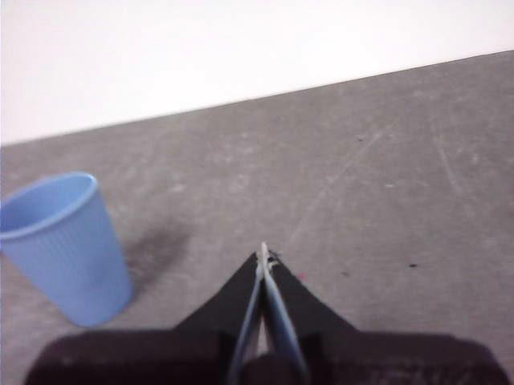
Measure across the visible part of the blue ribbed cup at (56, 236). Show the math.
Actual size ~ 12.3 cm
Endpoints: (38, 182), (87, 326)
Size in pixels = sqrt((87 - 38)**2 + (326 - 182)**2) = 152 px
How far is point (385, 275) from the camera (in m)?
0.28
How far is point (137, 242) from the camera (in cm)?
38.7
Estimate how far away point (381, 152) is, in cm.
44.3
